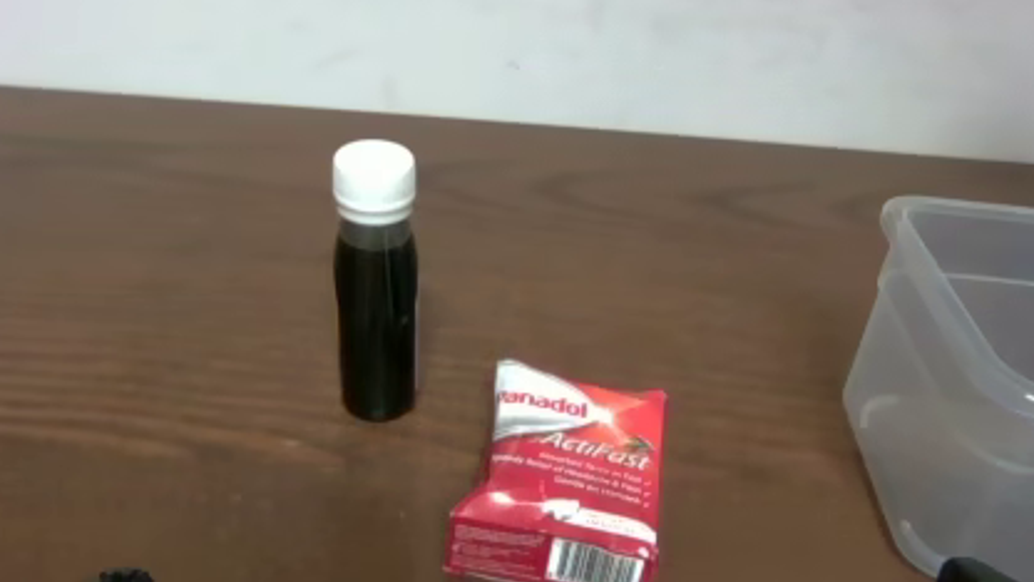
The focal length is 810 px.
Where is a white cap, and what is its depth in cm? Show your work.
Position in the image: (374, 165)
Edge pixels: (374, 140), (374, 225)
Size in pixels = 225 - 140 = 85 px
Actual size ≈ 3.1 cm
Distance from the camera = focal length * actual size / size in pixels = 810 * 3.1 / 85 = 29.5 cm
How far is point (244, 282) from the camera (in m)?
0.40
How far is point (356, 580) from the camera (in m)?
0.28
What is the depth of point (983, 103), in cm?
58.3
